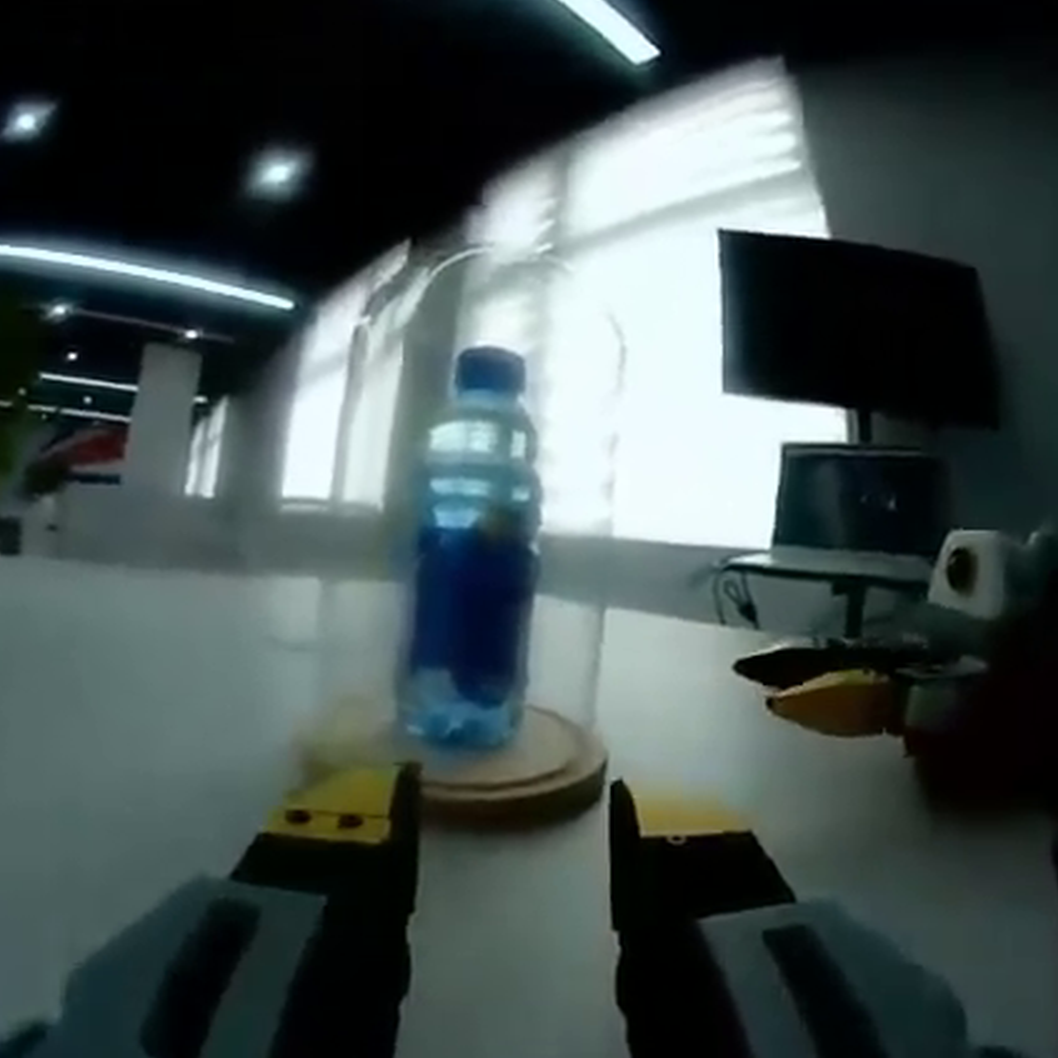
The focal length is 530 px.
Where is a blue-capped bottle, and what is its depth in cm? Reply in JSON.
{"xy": [476, 576], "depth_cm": 25.7}
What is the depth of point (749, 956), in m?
0.050
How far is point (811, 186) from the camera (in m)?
1.205
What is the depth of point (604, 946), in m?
0.134
